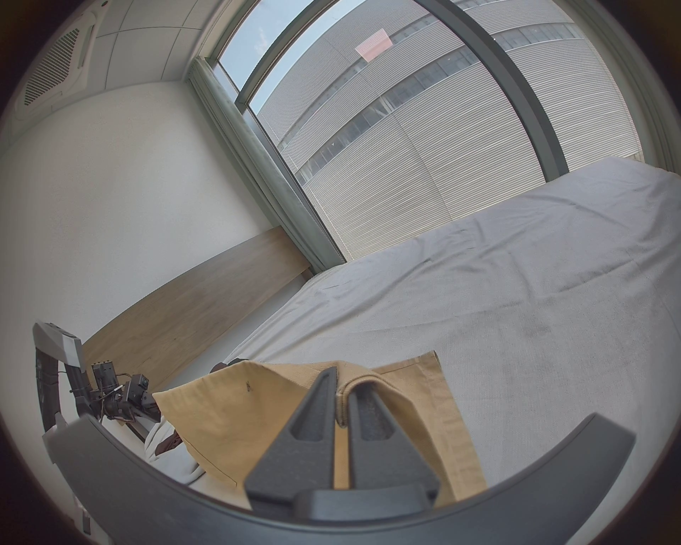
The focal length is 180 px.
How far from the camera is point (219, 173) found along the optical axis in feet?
3.698

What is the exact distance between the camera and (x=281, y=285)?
1181 millimetres

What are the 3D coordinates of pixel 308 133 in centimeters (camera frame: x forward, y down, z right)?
(104.2, -92.4, -21.0)

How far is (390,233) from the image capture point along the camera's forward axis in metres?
1.074

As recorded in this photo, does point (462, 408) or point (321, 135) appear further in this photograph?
point (321, 135)

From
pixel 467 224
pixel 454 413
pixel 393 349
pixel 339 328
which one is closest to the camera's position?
pixel 454 413

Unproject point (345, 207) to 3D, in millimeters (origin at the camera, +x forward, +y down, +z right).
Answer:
(1155, -425, 35)

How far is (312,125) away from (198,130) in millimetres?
1005

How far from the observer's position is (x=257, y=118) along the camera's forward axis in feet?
3.743

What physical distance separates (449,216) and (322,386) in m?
1.069

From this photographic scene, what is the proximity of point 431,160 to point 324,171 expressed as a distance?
0.662 m

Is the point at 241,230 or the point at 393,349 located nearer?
the point at 393,349

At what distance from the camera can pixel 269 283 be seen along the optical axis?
1.129 m

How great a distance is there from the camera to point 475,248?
43.9cm

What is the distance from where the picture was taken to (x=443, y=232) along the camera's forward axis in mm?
692

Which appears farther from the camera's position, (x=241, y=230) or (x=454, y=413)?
(x=241, y=230)

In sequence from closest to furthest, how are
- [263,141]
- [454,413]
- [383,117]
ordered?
[454,413], [383,117], [263,141]

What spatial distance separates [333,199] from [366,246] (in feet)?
1.264

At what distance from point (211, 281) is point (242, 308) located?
228 millimetres

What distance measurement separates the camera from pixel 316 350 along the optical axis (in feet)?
1.456

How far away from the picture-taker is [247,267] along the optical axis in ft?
3.481

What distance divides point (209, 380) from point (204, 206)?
1279mm

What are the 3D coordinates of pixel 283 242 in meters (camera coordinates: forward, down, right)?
(1.310, -0.222, -0.410)
